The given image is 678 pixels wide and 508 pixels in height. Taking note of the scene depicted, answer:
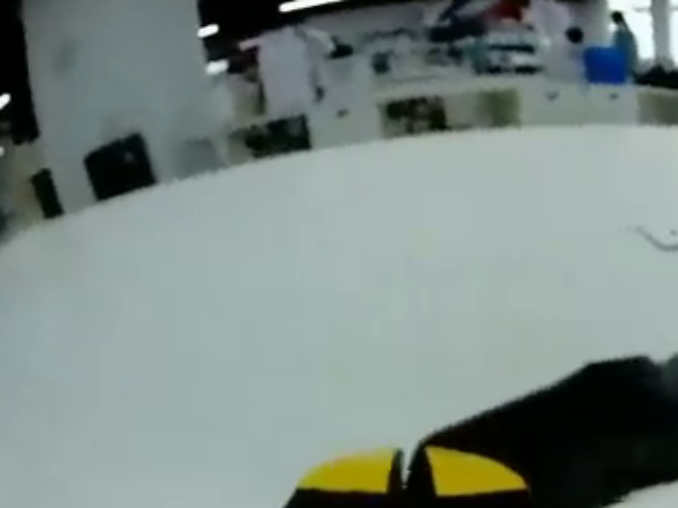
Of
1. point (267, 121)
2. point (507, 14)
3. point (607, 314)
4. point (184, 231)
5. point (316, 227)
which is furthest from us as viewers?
point (507, 14)

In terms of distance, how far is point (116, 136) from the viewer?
6.631ft

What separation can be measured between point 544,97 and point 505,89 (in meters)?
0.230

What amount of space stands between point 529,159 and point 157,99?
7.555ft

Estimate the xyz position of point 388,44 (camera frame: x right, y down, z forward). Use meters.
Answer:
(0.606, -3.081, 5.312)

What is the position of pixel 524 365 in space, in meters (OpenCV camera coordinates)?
(0.110, 0.067, 0.216)

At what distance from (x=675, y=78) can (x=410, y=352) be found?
9.191ft

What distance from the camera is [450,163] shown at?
24.68 inches

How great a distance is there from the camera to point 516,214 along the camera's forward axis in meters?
0.409

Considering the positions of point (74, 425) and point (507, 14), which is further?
point (507, 14)

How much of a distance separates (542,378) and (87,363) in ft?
1.260

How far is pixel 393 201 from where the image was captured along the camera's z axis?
1.676 ft

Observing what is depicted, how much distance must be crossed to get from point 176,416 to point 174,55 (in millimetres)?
2713

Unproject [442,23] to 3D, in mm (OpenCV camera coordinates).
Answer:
(1380, -3434, 5106)

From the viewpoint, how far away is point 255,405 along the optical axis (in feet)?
0.783

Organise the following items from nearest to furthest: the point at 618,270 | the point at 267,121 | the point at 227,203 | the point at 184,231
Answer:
the point at 618,270 < the point at 184,231 < the point at 227,203 < the point at 267,121

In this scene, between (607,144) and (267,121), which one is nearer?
(607,144)

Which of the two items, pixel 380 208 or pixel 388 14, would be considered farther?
pixel 388 14

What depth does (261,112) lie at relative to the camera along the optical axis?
2.138m

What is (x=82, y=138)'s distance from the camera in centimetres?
197.5

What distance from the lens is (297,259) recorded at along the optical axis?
41.7cm

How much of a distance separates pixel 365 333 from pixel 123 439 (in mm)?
193

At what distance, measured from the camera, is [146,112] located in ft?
6.962
